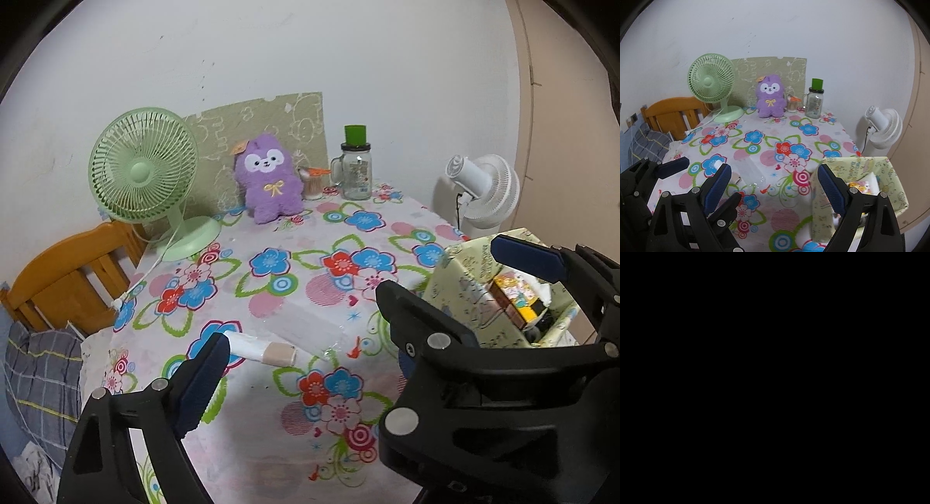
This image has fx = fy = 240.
Between the purple plush toy seen at column 270, row 178 and the green desk fan seen at column 143, row 175, the one closer to the camera is the green desk fan.
The camera is separated from point column 469, row 152 by 75 centimetres.
Seen from the camera, the green lid seen at column 356, row 135 lies at a depth of 48 centimetres.
The distance separating point column 258, row 217 and the green desk fan seen at column 143, row 175 is roughly 27 centimetres.
Measured from the camera, the closer of point column 258, row 217 and the pale yellow fabric bin seen at column 465, row 279 is the pale yellow fabric bin seen at column 465, row 279.
Measured from the camera, the farther of point column 271, row 321 and point column 424, row 193 is point column 424, row 193.
The range from the camera to point column 242, row 436 is 19 centimetres.
Point column 248, row 332 sits 30 centimetres from the camera.
